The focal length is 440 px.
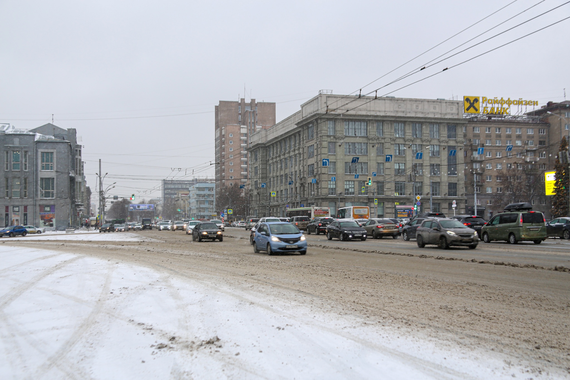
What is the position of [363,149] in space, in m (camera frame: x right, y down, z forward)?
(13.76, -7.08, 76.12)

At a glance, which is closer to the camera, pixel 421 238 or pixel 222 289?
pixel 222 289

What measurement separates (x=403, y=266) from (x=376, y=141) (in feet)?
211

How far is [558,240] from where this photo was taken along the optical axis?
29312 mm

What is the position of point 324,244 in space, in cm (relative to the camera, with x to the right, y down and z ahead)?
(246, 341, 2716)

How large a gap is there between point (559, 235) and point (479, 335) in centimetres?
2955

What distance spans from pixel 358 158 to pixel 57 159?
51376 mm

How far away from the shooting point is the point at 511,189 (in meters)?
78.1

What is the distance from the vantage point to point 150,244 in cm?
2884

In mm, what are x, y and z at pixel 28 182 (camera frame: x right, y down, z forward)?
(-42136, -1259, 71562)

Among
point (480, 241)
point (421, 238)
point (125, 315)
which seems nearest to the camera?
point (125, 315)

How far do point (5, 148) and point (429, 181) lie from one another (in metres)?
69.9

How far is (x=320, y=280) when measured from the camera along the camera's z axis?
10.8m

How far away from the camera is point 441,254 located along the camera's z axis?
19.0 metres

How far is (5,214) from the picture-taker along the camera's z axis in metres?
70.0

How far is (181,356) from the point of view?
510cm

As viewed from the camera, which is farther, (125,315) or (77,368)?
(125,315)

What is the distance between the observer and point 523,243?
85.5ft

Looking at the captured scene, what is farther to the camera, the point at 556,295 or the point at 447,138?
the point at 447,138

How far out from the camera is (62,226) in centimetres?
7250

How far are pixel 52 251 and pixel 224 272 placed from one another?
14.9m

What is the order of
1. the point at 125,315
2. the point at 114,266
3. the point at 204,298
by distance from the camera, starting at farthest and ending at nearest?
the point at 114,266 > the point at 204,298 > the point at 125,315

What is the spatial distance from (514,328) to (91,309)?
6791 mm
